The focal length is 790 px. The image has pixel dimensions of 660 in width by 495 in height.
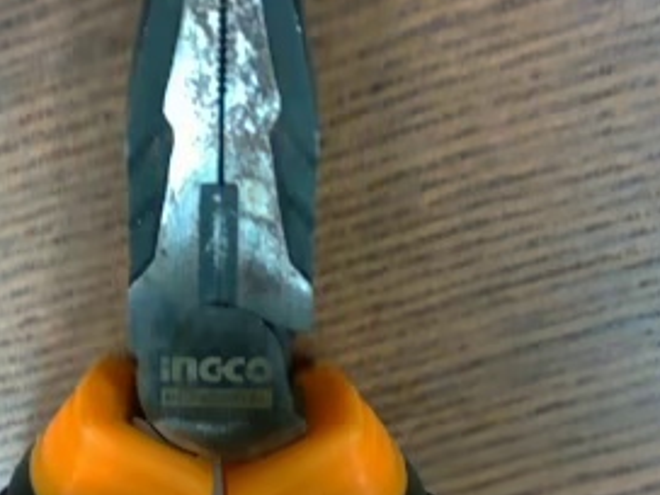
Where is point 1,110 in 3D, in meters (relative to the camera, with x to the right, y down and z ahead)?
(-0.034, -0.014, 0.079)

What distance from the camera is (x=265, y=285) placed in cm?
7.4

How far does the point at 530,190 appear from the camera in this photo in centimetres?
8.7

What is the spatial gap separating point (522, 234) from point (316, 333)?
0.082 ft

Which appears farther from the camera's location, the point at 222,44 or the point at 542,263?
the point at 542,263

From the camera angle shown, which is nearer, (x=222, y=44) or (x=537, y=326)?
(x=222, y=44)

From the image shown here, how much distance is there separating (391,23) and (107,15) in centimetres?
2.9

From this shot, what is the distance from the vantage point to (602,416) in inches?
3.84

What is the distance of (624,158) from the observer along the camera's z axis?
0.087 meters

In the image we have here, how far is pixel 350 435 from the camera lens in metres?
0.078

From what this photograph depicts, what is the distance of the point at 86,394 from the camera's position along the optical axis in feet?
0.247

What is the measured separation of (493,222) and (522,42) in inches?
0.75

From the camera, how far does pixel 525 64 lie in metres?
0.083

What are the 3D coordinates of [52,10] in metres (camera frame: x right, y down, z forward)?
(-0.028, -0.024, 0.076)

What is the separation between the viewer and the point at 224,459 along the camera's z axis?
77mm

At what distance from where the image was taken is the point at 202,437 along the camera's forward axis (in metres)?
0.076

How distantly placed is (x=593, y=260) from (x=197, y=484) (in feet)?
0.161

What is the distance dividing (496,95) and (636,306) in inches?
1.16

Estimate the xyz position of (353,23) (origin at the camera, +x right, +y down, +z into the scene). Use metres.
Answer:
(0.002, -0.023, 0.080)

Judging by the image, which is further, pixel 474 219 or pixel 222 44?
pixel 474 219
